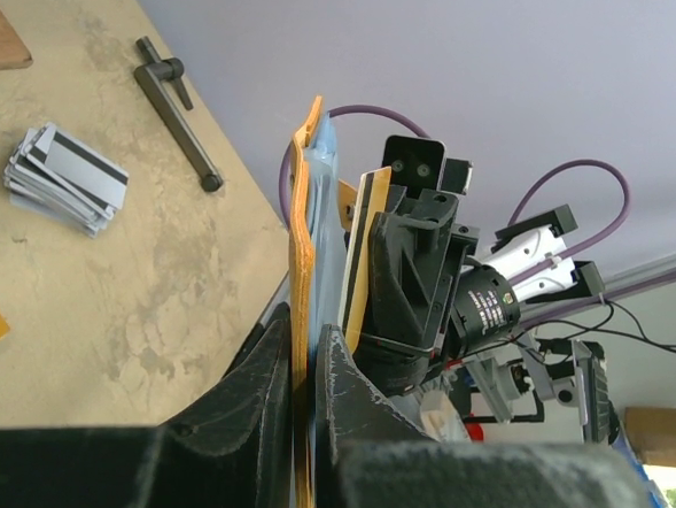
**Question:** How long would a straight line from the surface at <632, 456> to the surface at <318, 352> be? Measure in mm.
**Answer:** About 3334 millimetres.

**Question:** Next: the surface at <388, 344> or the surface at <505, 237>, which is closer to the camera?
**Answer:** The surface at <388, 344>.

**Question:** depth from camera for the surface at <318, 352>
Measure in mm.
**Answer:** About 118 millimetres.

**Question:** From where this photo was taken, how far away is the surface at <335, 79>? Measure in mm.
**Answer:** About 774 millimetres.

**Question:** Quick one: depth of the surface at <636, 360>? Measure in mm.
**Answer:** About 2623 millimetres.

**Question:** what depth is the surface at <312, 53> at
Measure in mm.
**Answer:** About 763 millimetres.

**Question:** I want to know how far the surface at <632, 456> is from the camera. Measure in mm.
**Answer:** About 2776 millimetres.

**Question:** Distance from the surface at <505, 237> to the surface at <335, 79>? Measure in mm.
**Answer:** About 393 millimetres.

